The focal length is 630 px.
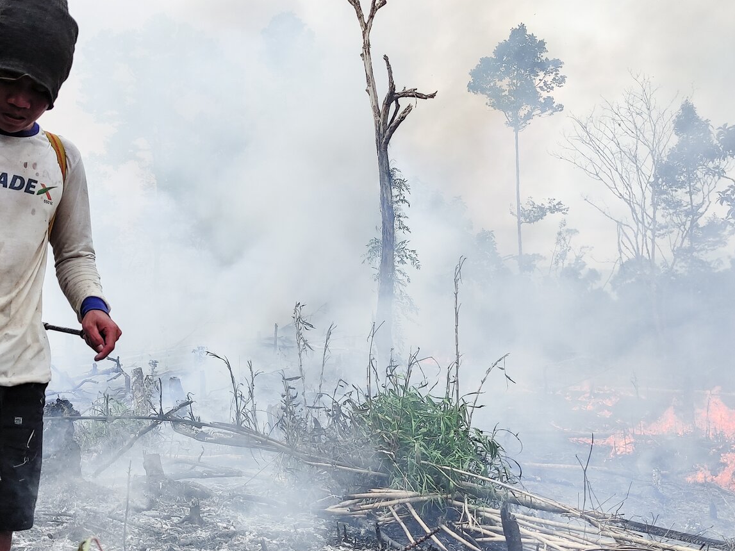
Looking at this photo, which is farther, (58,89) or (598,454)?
(598,454)

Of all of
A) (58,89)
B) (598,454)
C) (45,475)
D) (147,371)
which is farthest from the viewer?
(147,371)

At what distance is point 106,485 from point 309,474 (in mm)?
1985

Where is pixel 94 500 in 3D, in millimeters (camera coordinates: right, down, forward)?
(-2303, 1890, 5050)

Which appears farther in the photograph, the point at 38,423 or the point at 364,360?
the point at 364,360

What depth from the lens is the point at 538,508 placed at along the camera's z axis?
476 centimetres

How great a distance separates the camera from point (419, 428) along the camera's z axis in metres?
5.25

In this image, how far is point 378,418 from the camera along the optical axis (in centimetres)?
550

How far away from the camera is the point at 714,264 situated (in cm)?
2062

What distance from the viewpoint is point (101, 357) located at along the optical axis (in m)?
2.08

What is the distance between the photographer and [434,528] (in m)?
4.83

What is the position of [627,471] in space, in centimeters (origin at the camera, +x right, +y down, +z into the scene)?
(428, 329, 1118)

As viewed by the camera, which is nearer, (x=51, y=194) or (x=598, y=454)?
(x=51, y=194)

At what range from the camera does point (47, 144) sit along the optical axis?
2064mm

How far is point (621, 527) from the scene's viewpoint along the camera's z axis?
4.72 meters

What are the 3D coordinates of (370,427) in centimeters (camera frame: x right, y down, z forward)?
(0, 133, 554)

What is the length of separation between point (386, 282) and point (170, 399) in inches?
224

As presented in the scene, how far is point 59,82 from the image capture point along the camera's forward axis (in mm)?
1892

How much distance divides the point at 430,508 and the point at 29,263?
3.85 metres

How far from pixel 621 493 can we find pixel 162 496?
23.6 feet

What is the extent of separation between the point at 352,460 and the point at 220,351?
1451cm

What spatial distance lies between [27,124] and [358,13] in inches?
344

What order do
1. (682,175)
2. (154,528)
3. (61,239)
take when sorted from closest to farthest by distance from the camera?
1. (61,239)
2. (154,528)
3. (682,175)
